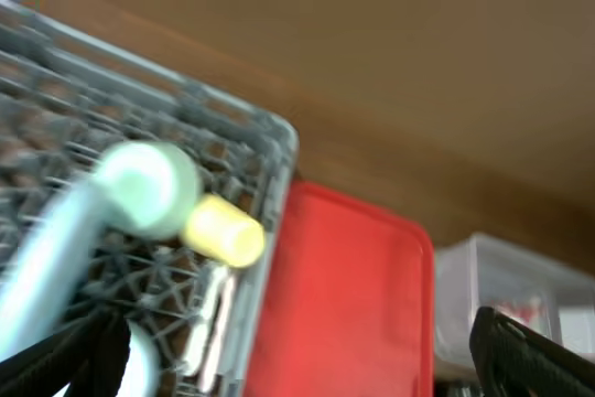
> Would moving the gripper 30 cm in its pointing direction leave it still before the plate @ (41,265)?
Nope
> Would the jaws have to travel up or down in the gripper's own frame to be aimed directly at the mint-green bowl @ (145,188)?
Down
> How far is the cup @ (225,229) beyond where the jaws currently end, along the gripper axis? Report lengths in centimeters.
26.5 cm
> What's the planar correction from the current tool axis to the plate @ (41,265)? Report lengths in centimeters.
Left by 17.1 cm, then down by 7.0 cm
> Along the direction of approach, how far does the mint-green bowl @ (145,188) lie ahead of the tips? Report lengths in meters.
0.274 m
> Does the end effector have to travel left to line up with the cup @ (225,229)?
Yep
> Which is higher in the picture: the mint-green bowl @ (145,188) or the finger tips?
The mint-green bowl @ (145,188)
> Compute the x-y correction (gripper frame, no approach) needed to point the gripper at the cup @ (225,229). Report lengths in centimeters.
Left by 8.2 cm, then down by 12.9 cm
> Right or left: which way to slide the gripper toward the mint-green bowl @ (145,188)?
Left
